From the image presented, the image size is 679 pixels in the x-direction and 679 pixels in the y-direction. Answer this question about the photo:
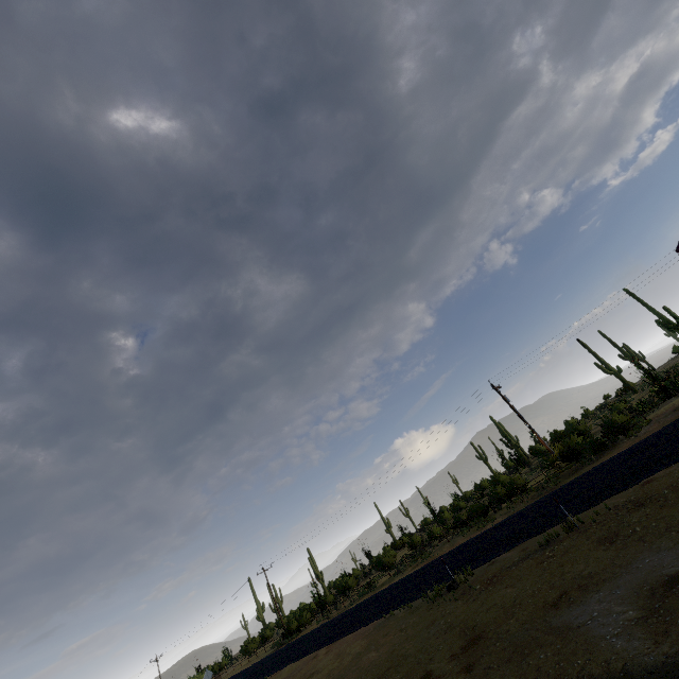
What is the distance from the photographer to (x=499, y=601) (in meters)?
11.2

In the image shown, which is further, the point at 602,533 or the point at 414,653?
the point at 414,653

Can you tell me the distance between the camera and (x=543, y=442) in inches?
1056

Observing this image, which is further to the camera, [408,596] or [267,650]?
[267,650]

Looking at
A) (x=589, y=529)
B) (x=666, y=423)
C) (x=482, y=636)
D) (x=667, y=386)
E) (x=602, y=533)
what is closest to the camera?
(x=482, y=636)

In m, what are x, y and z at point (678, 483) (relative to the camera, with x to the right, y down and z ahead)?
(10.58, 4.49, 10.59)

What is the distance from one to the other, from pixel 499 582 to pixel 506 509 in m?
15.2

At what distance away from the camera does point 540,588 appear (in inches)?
398

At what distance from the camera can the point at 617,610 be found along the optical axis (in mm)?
7031

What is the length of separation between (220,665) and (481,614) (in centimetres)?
7971

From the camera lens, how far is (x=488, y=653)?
874 cm

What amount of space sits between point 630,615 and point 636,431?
19281 millimetres

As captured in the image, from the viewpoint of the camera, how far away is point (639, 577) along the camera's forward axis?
759 cm

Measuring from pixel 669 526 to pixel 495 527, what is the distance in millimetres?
15709

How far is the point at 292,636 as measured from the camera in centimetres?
3841

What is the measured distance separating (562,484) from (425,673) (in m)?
16.8

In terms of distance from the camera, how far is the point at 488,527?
24422 millimetres

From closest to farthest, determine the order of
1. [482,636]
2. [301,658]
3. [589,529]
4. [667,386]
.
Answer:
1. [482,636]
2. [589,529]
3. [301,658]
4. [667,386]

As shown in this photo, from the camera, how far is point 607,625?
6824 millimetres

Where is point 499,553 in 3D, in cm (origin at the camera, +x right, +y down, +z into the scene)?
(747, 1001, 1589)

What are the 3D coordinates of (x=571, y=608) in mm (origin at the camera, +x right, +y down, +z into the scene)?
(5596, 6492, 8195)

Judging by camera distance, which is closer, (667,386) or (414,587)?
(414,587)

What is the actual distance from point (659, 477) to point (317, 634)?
94.9ft
